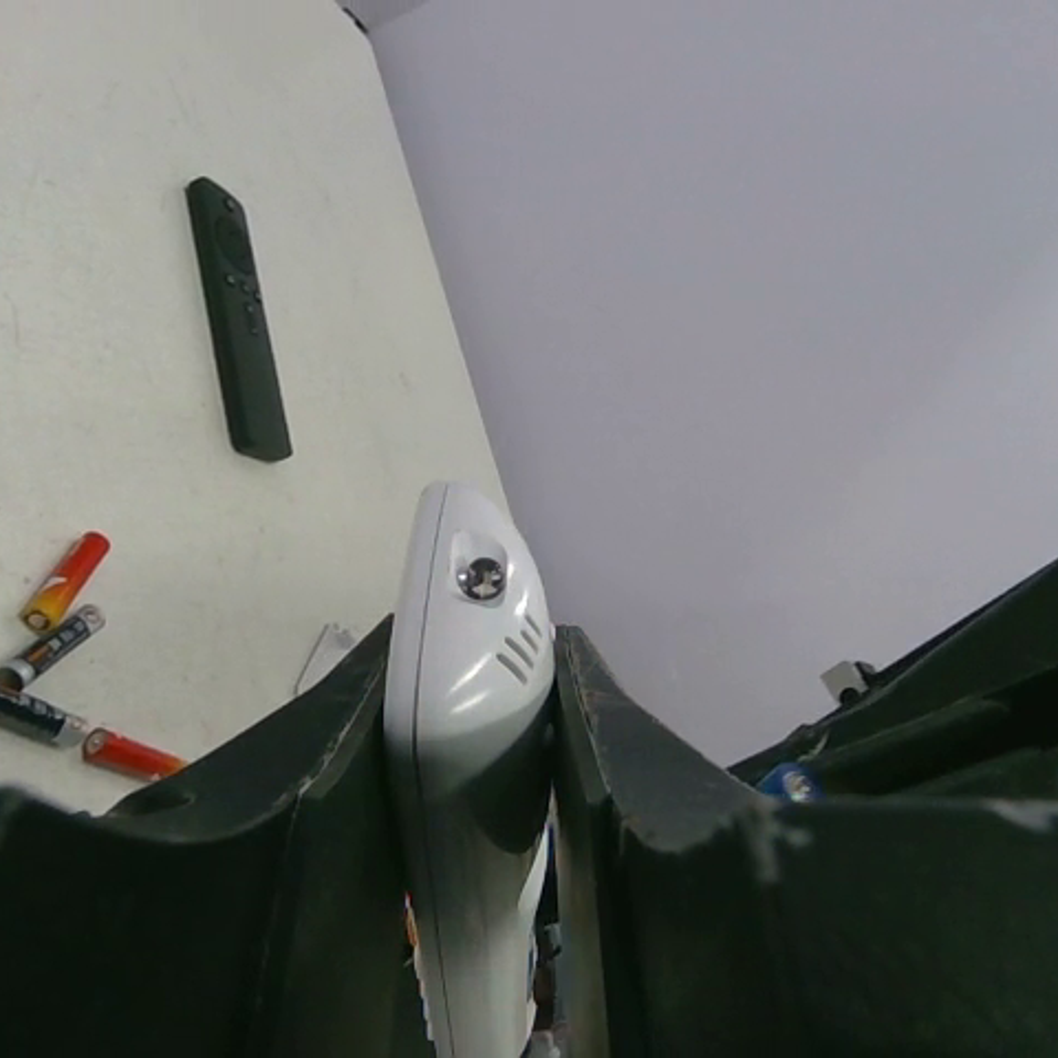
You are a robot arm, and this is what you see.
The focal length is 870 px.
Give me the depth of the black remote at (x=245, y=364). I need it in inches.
Around 16.9 inches.
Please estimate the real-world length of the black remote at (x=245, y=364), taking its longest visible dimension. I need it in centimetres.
Probably 15.1 centimetres.
